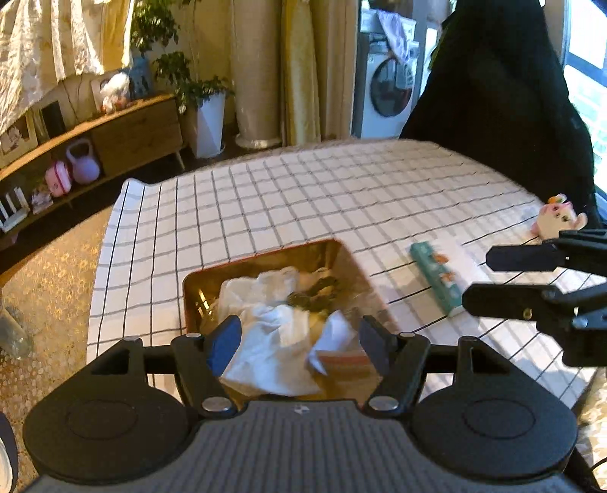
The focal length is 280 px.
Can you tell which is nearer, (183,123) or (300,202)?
(300,202)

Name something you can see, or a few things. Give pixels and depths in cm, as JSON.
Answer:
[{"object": "tabletop", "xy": [303, 197], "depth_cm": 48.7}, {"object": "red-walled metal tin", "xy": [265, 258], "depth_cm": 30.8}]

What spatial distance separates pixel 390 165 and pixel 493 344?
0.44 meters

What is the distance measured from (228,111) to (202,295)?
1.76m

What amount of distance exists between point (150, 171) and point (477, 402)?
5.900ft

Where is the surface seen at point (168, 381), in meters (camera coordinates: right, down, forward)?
(-0.134, 0.129, 0.244)

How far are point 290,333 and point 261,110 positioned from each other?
65.24 inches

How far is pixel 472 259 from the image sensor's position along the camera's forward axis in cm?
34.6

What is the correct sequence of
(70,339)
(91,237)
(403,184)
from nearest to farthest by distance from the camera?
(70,339), (91,237), (403,184)

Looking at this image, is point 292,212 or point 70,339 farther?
point 292,212

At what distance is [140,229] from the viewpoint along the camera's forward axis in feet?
1.41

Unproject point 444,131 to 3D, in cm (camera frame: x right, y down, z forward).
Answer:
(43.2, -37.1, 73.8)

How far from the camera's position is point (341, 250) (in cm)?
31.0

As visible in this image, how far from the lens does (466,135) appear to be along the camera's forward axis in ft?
2.25

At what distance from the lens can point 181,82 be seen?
134.3cm

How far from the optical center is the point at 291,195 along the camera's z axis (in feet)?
1.61

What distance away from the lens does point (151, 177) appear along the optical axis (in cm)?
145.8

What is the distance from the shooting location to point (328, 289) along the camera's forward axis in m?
0.29
